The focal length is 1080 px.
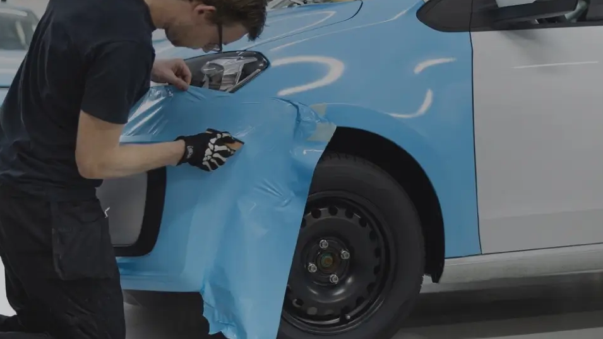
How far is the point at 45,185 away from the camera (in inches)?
111

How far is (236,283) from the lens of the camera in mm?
2929

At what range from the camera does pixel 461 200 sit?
3.18 m

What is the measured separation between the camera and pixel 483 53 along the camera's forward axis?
126 inches

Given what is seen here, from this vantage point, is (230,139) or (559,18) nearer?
(230,139)

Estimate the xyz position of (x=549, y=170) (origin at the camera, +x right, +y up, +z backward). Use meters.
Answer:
(0.76, 0.00, -3.26)

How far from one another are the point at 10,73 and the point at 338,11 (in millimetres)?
6385

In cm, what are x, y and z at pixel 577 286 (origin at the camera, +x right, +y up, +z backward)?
(114, -49, -442)

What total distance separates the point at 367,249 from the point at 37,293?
91 cm

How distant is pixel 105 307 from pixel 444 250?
1.00 m

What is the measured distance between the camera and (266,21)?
324cm

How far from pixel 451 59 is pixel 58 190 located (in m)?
1.18

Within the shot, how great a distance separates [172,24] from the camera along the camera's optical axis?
282 centimetres

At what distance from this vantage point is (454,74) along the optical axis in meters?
3.16

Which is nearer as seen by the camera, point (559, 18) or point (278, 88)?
point (278, 88)

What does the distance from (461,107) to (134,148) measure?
976 mm

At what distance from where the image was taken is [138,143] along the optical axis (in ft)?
10.1

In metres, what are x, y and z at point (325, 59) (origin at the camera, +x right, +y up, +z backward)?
(0.07, 0.32, -3.10)

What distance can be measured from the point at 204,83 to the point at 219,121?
204 millimetres

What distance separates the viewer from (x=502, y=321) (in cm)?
379

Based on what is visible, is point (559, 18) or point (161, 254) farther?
point (559, 18)
